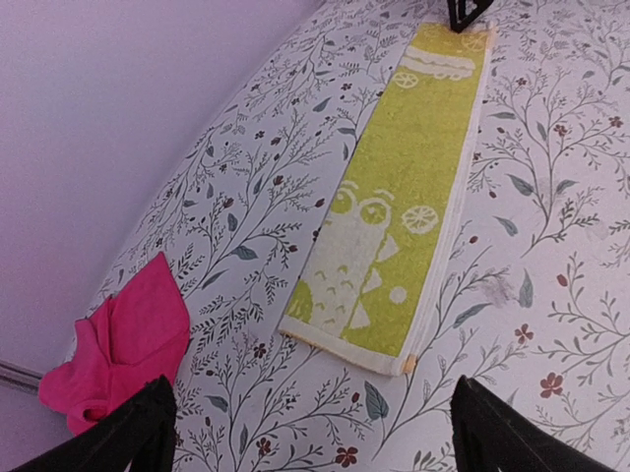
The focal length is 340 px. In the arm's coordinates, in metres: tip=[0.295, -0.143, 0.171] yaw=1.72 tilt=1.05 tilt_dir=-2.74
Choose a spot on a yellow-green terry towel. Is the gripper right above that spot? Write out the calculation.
Yellow-green terry towel: at (361, 304)
Where the gripper would land: (404, 407)
Error right in the image ≈ -0.029 m
Error up in the image ≈ 0.090 m
Image right, in the arm's axes = (cos(yaw), sin(yaw)) = (cos(1.72), sin(1.72)) = (-0.149, 0.989)
Image up, in the arm's axes = (-sin(yaw), cos(yaw)) = (-0.989, -0.149)
Move = error right · image right + error up · image up = -0.029 · (-0.149, 0.989) + 0.090 · (-0.989, -0.149) = (-0.085, -0.042) m
Target = tip + move = (0.295, -0.143) + (-0.085, -0.042) = (0.210, -0.185) m
Length of the move = √((-0.085)² + (-0.042)²) = 0.095 m
Lined up (within 0.02 m)? 0.095 ≥ 0.02, so no
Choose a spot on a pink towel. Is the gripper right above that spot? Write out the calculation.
Pink towel: at (132, 343)
Where the gripper would land: (404, 407)
Error right in the image ≈ -0.328 m
Error up in the image ≈ 0.070 m
Image right, in the arm's axes = (cos(yaw), sin(yaw)) = (cos(1.72), sin(1.72)) = (-0.149, 0.989)
Image up, in the arm's axes = (-sin(yaw), cos(yaw)) = (-0.989, -0.149)
Move = error right · image right + error up · image up = -0.328 · (-0.149, 0.989) + 0.070 · (-0.989, -0.149) = (-0.020, -0.335) m
Target = tip + move = (0.295, -0.143) + (-0.020, -0.335) = (0.275, -0.478) m
Length of the move = √((-0.020)² + (-0.335)²) = 0.336 m
Lined up (within 0.02 m)? 0.336 ≥ 0.02, so no
